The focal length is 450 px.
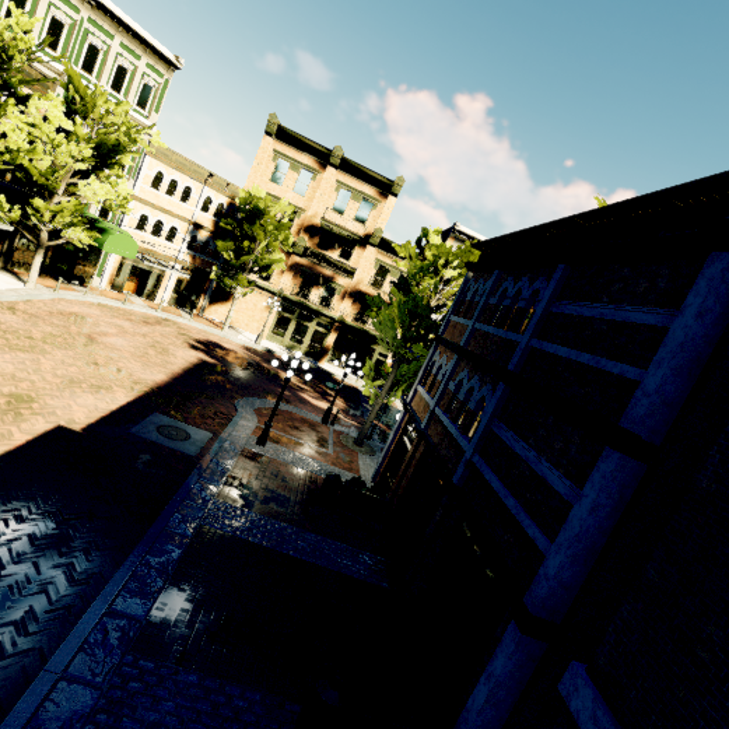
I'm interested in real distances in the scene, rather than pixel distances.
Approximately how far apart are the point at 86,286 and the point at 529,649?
30312mm

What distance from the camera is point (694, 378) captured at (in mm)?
5609

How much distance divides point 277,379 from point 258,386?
9.71ft

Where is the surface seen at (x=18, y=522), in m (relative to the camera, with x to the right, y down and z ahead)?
(-6.54, 2.99, 8.62)

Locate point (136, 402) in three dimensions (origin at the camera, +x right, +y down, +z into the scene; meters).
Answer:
(-7.88, 1.30, 15.64)

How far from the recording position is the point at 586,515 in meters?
5.86

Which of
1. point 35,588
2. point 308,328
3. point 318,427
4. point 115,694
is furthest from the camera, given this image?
point 308,328

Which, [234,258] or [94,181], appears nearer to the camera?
[94,181]

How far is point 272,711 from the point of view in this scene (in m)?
6.97

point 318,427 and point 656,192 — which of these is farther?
point 318,427

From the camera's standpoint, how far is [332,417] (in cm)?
2369

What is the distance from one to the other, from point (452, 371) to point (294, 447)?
7.29 m

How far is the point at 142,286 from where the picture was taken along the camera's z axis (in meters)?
31.4

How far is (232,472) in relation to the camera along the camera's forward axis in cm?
1358

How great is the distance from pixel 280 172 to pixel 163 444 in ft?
85.5

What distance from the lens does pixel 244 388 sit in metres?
22.3

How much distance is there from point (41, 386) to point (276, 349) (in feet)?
67.2

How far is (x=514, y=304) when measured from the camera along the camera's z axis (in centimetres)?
1169

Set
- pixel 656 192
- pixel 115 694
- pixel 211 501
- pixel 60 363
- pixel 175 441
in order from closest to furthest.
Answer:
pixel 115 694 → pixel 656 192 → pixel 211 501 → pixel 175 441 → pixel 60 363

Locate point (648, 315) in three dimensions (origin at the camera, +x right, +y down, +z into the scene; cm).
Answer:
(415, -72, 646)

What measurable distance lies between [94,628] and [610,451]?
8139 mm

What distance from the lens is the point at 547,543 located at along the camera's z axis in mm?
6459

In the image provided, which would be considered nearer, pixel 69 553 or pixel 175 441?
pixel 69 553
